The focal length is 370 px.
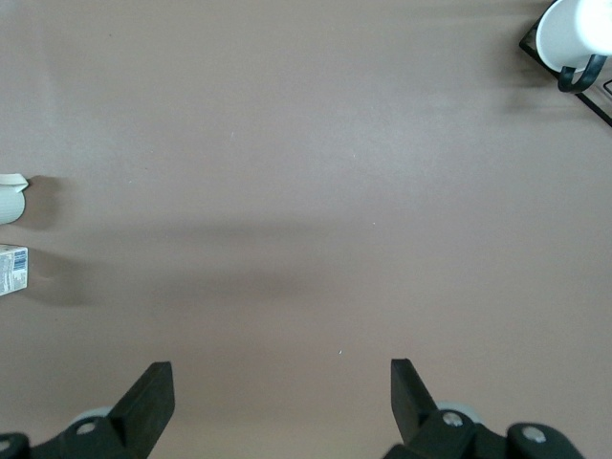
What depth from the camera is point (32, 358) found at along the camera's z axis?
66.3 cm

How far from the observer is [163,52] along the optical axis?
57.3cm

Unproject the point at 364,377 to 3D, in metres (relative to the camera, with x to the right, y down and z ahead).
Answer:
(0.097, 0.252, 0.635)

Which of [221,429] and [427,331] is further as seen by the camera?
[221,429]

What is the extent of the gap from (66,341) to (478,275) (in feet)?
2.369

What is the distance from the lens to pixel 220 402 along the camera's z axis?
656 millimetres

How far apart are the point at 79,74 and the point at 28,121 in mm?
119

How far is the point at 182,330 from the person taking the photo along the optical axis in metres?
0.640

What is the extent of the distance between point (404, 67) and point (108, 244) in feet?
1.832

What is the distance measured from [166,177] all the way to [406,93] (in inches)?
15.84

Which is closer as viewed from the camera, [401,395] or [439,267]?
[401,395]

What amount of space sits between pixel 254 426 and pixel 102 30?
0.707 meters

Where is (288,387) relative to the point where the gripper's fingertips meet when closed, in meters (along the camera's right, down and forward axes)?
(-0.024, 0.214, 0.481)

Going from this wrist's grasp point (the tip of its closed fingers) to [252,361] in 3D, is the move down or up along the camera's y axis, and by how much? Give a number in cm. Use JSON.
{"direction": "down", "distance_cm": 16.8}

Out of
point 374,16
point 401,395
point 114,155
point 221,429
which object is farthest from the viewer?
point 221,429

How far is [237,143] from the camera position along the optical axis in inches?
23.14

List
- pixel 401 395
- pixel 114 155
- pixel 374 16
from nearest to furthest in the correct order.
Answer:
pixel 401 395, pixel 374 16, pixel 114 155

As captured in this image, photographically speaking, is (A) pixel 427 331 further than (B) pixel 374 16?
Yes

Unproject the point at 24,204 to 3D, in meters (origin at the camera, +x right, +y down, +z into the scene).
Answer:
(-0.480, -0.045, 0.620)

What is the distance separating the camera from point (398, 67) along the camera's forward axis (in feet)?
1.831

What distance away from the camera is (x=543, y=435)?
9.3 cm

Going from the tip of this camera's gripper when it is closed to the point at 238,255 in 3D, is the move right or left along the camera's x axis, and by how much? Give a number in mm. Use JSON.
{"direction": "left", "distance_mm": 105}

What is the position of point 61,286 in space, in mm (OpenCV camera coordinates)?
(-431, 97, 640)

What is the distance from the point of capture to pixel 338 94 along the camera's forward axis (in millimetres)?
569

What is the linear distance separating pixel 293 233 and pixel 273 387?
276mm

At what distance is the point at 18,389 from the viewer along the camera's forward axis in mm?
674

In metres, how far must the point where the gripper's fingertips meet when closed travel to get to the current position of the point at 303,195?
0.446
